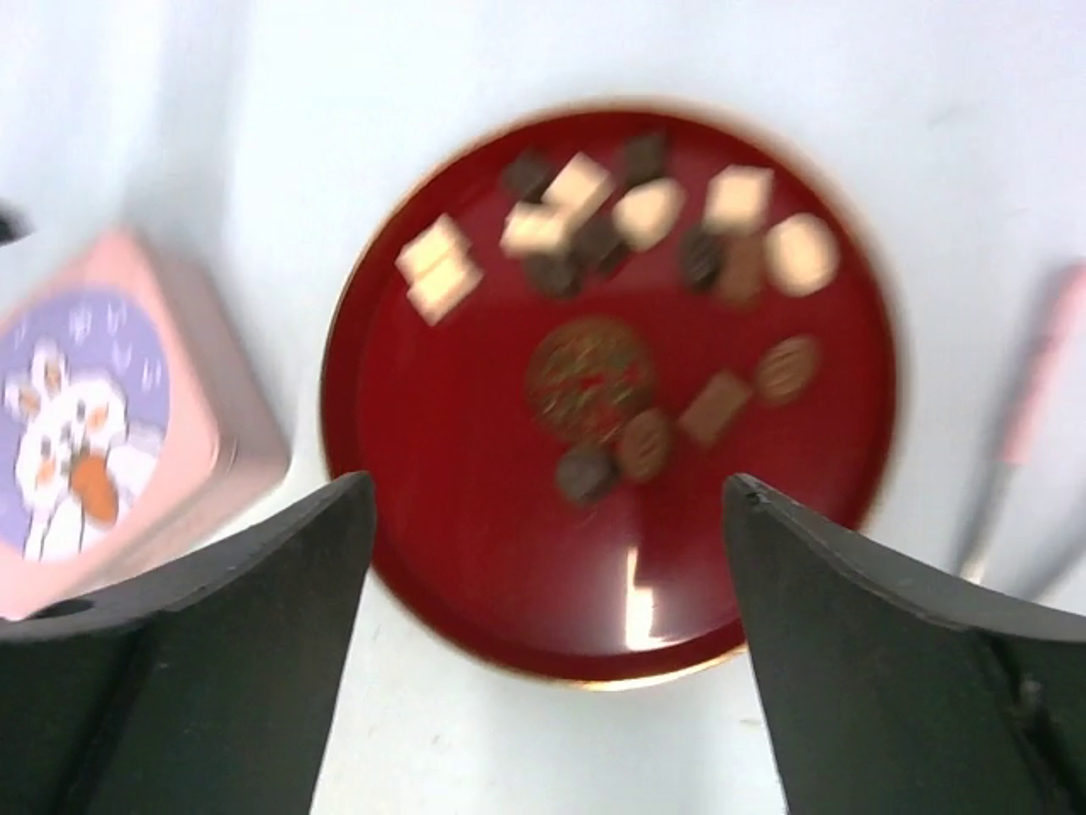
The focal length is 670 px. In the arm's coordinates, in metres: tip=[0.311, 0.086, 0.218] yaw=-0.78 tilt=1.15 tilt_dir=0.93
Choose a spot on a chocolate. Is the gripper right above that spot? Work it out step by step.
Chocolate: pixel (642, 449)
Where the gripper would land: (667, 532)
Gap right in the image ≈ -0.008 m
Gap up in the image ≈ 0.040 m
Image right, in the arm's axes = (cos(yaw), sin(yaw)) = (cos(-0.78), sin(-0.78)) = (0.711, -0.703)
Image up, in the arm's axes = (-sin(yaw), cos(yaw)) = (0.703, 0.711)
Move = gap right × image right + gap up × image up = -0.008 × (0.711, -0.703) + 0.040 × (0.703, 0.711) = (0.022, 0.034) m
Target = tip + move = (0.311, 0.086) + (0.022, 0.034) = (0.333, 0.120) m
Distance to move = √(0.022² + 0.034²) = 0.040 m
Lined up (within 0.02 m)? 0.040 ≥ 0.02, so no
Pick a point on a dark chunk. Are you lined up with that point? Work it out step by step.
Dark chunk: pixel (530, 174)
Where the gripper would land: (667, 532)
Gap right in the image ≈ -0.063 m
Gap up in the image ≈ 0.197 m
Image right, in the arm's axes = (cos(yaw), sin(yaw)) = (cos(-0.78), sin(-0.78)) = (0.711, -0.703)
Image up, in the arm's axes = (-sin(yaw), cos(yaw)) = (0.703, 0.711)
Move = gap right × image right + gap up × image up = -0.063 × (0.711, -0.703) + 0.197 × (0.703, 0.711) = (0.094, 0.184) m
Target = tip + move = (0.311, 0.086) + (0.094, 0.184) = (0.405, 0.270) m
Distance to move = √(0.094² + 0.184²) = 0.207 m
Lined up (within 0.02 m)? 0.207 ≥ 0.02, so no
